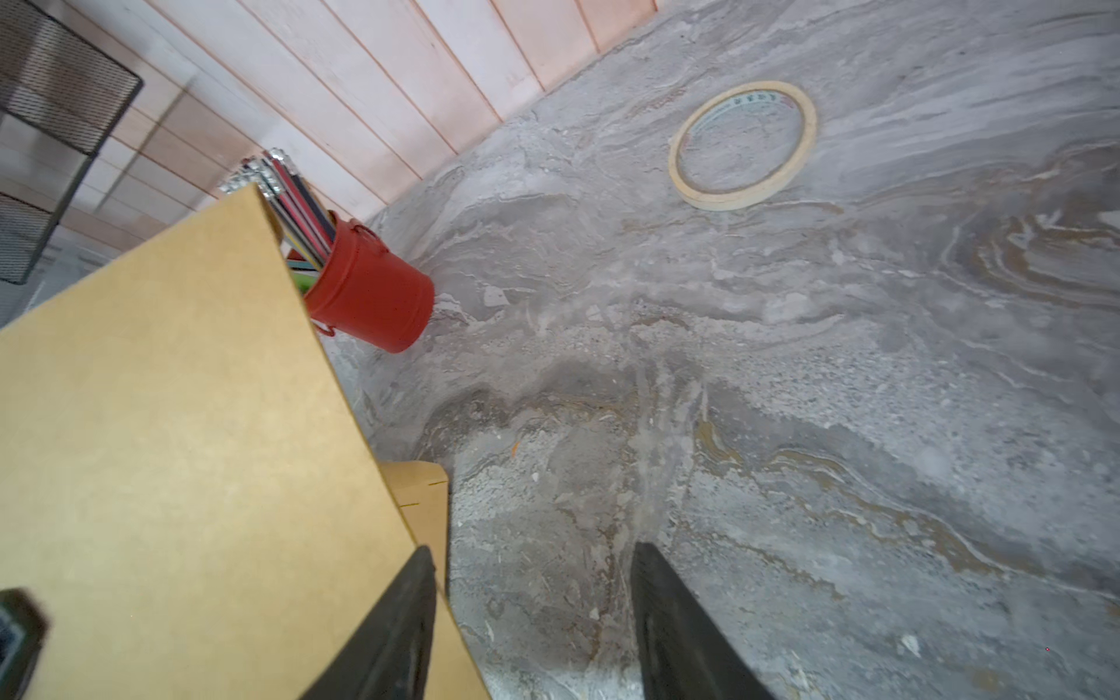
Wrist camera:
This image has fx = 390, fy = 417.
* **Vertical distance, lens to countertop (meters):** 0.249
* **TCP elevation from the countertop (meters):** 0.159
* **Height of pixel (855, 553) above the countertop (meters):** 0.000
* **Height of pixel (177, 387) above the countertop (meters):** 0.215
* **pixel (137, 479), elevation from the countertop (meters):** 0.212
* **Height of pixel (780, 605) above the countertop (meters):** 0.000
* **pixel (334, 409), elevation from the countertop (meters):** 0.190
